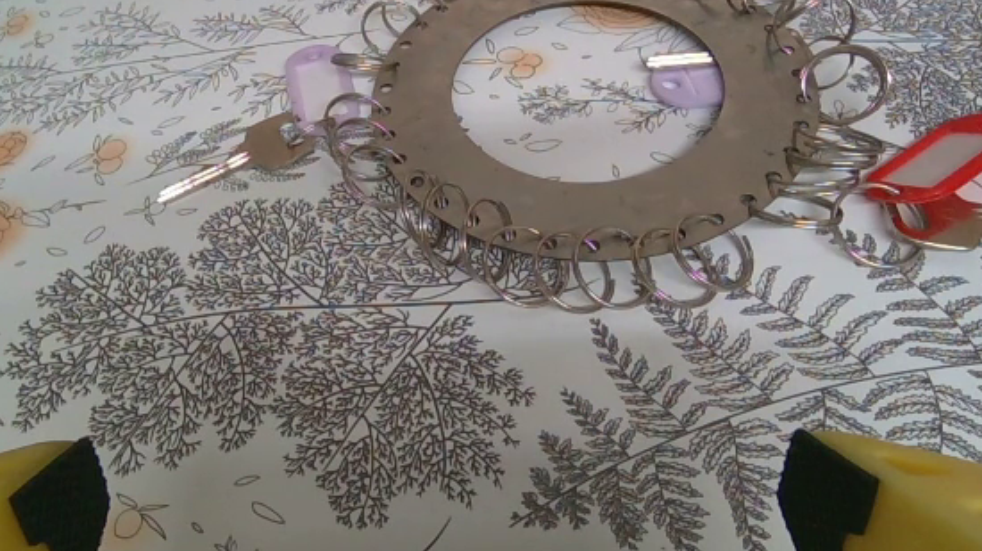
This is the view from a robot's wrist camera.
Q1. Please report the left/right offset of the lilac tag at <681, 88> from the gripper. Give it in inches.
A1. 3 right

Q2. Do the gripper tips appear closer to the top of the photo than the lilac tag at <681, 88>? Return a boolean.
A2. false

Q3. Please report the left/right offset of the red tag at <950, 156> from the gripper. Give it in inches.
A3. 6 right

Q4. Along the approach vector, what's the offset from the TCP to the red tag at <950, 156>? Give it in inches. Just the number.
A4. 4

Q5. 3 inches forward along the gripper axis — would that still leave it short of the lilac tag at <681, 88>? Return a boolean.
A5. true

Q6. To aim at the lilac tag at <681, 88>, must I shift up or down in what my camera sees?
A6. up

